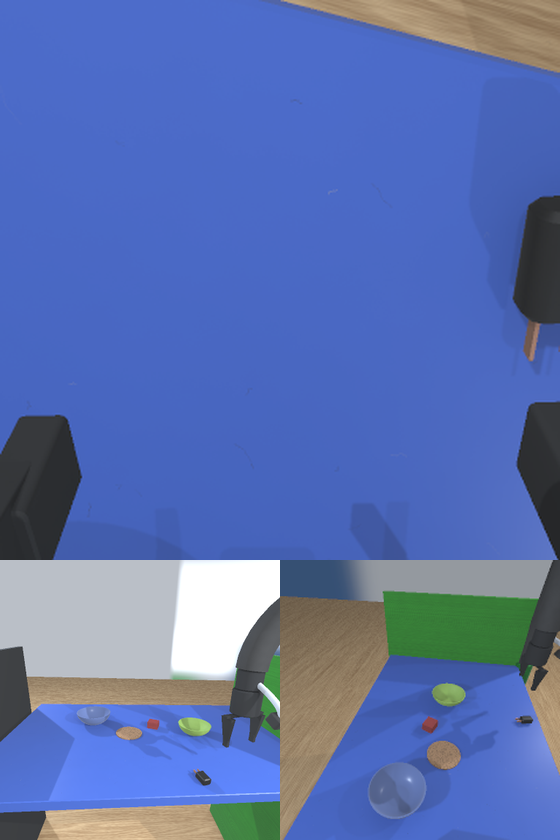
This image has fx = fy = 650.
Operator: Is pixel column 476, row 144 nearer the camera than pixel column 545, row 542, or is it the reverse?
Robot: Pixel column 476, row 144, it seems.
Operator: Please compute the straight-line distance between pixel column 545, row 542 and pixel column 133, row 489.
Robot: Around 7.1 inches.
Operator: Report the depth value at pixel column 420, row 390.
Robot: About 9.6 inches.
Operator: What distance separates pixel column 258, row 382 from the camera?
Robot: Depth: 9.6 inches.
